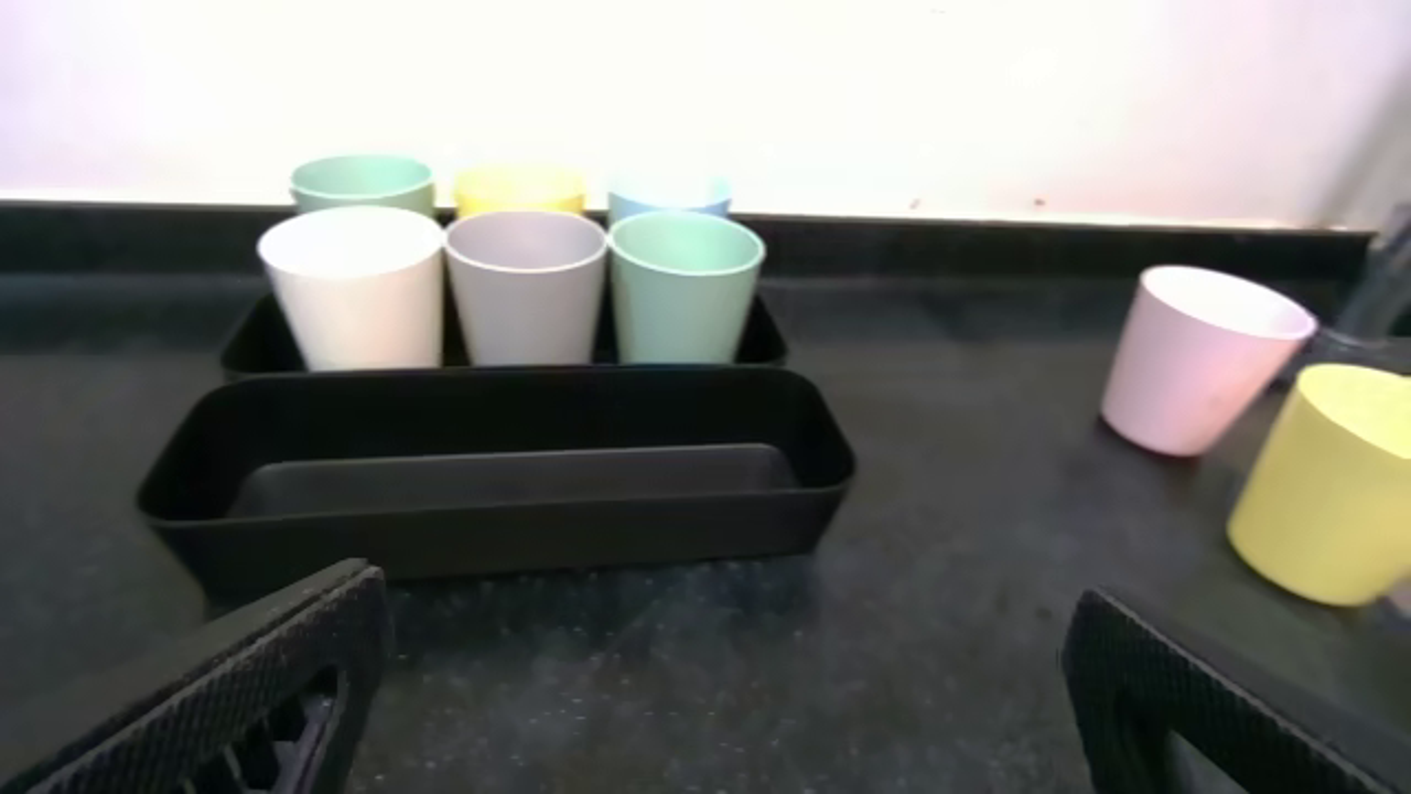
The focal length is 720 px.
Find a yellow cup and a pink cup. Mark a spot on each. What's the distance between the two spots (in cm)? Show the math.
Yellow cup: pixel (1339, 484), depth ≈ 29.3 cm
Pink cup: pixel (1196, 356), depth ≈ 37.2 cm
Offset in the image plane ≈ 5.8 cm
Depth offset = 37.2 - 29.3 = 7.9 cm
Straight-line distance = sqrt(offset in the image plane^2 + depth offset^2) = sqrt(5.8^2 + 7.9^2) = 9.8 cm
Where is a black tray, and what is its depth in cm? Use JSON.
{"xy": [497, 473], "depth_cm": 33.6}
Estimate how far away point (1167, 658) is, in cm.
7.9
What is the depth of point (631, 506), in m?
0.271
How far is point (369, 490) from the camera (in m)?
0.318
